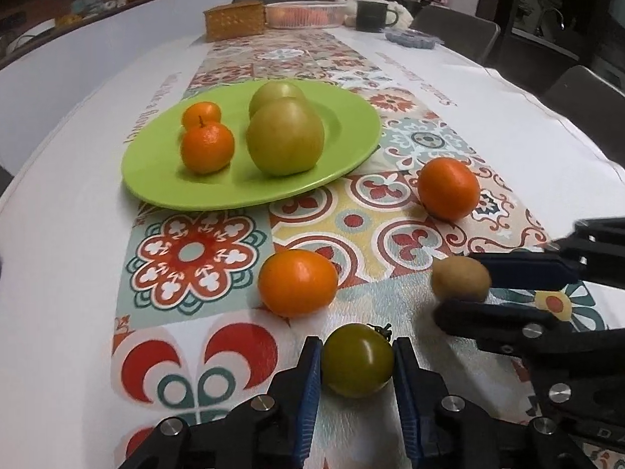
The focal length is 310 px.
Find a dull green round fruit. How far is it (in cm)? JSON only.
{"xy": [356, 356], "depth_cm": 10.3}
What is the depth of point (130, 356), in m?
0.118
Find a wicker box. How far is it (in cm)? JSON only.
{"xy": [242, 18], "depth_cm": 55.1}
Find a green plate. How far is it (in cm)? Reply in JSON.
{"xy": [155, 175], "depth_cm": 18.1}
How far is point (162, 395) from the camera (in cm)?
11.0
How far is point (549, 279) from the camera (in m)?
0.120
